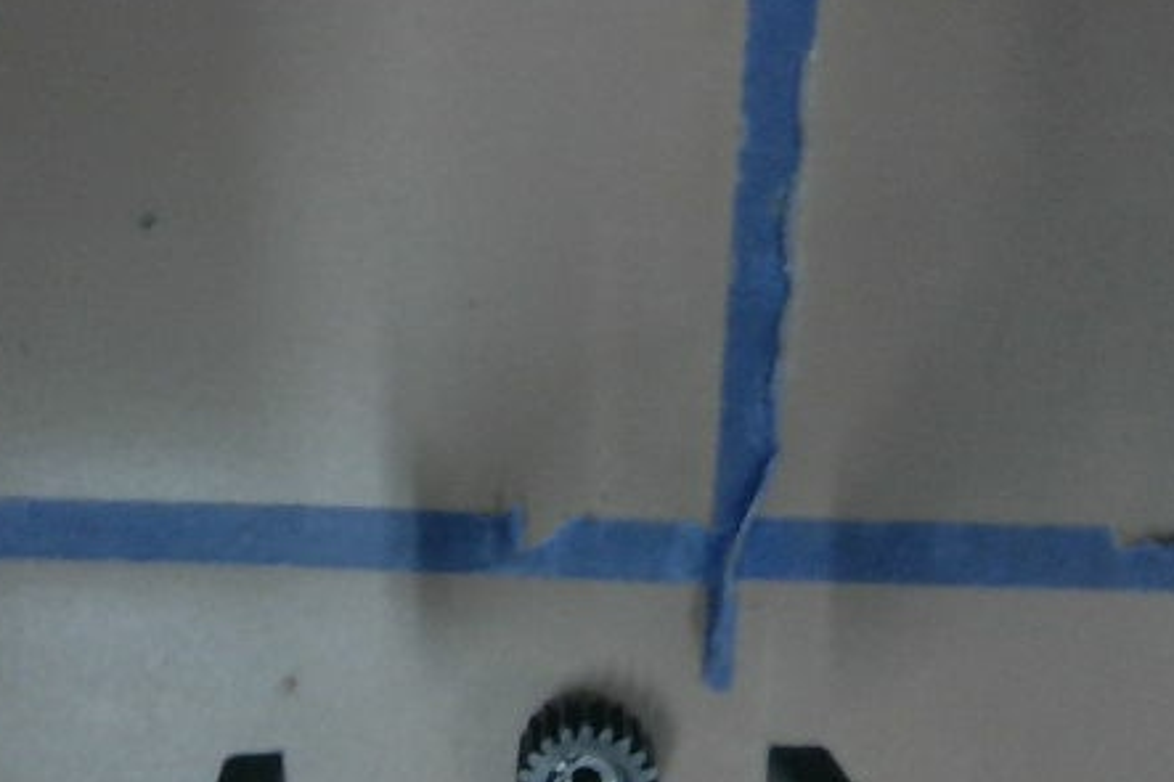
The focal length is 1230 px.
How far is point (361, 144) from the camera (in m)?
0.184
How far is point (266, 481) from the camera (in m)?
0.193
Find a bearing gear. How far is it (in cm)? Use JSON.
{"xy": [589, 759], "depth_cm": 19.1}
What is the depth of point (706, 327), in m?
0.185
